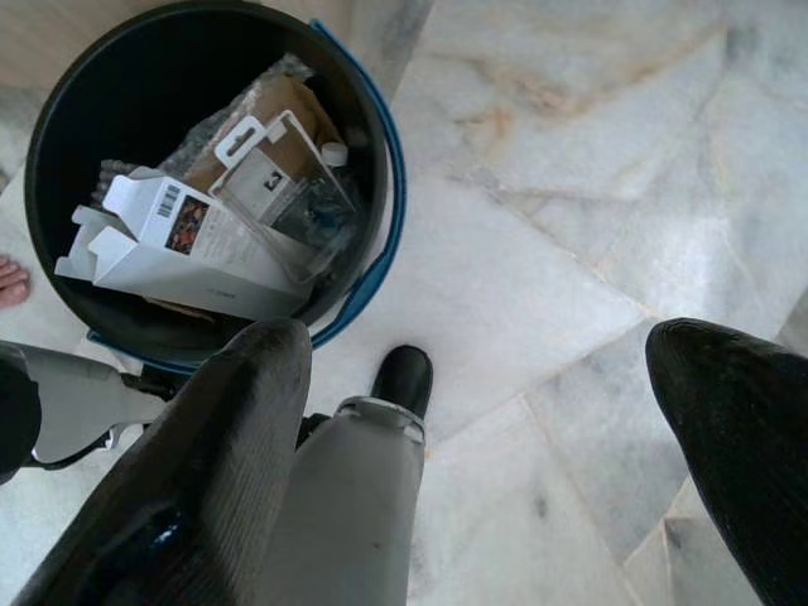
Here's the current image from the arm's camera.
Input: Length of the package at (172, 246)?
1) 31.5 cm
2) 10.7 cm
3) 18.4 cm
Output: 3
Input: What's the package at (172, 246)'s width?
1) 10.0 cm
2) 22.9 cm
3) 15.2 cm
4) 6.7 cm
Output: 1
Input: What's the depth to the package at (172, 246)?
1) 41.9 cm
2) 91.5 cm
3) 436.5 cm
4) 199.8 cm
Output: 1
